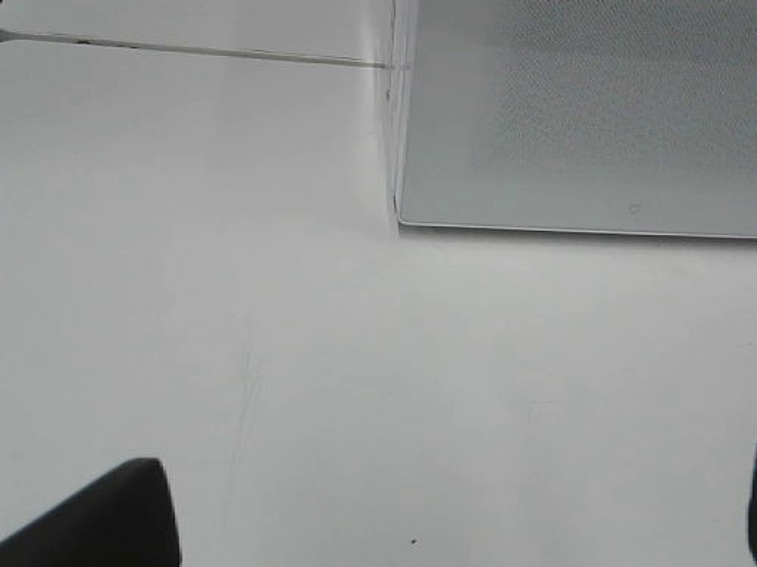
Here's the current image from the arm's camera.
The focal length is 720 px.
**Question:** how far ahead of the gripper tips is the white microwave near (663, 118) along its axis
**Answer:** ~335 millimeters

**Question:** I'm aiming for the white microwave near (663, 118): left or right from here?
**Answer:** right

